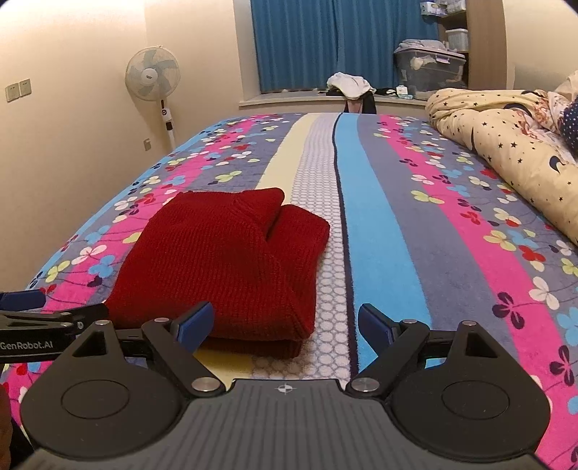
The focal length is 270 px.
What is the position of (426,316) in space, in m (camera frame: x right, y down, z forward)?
(0.171, 0.090, 0.290)

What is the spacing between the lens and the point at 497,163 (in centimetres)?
64.5

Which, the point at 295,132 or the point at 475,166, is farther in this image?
the point at 295,132

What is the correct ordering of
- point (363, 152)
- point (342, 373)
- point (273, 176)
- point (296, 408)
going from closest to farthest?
point (296, 408) → point (342, 373) → point (273, 176) → point (363, 152)

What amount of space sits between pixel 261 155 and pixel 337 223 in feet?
1.577

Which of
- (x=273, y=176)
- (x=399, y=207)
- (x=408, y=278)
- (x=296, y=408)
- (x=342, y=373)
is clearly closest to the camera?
(x=296, y=408)

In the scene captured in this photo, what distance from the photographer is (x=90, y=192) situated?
1.373m

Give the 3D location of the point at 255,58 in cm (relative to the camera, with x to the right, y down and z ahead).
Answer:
(-29.3, -176.4, 216.0)

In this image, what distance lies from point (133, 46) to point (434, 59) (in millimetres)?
2333

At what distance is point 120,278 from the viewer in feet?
0.965

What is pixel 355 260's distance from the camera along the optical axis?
1.261ft

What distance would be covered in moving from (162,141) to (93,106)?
2.573 feet

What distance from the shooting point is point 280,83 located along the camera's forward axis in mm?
2323

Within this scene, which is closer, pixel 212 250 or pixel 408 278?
pixel 212 250

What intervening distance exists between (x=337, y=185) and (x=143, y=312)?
496 mm

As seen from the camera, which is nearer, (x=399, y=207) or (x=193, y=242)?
(x=193, y=242)

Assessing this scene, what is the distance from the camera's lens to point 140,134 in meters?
1.796

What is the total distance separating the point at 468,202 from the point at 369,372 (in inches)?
25.06

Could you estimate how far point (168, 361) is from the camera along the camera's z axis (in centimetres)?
6.4

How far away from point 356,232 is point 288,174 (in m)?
0.311

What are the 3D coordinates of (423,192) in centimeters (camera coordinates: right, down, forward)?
(32.2, -11.7, 57.3)

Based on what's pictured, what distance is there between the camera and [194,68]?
172.0 centimetres

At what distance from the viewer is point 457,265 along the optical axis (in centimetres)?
35.8
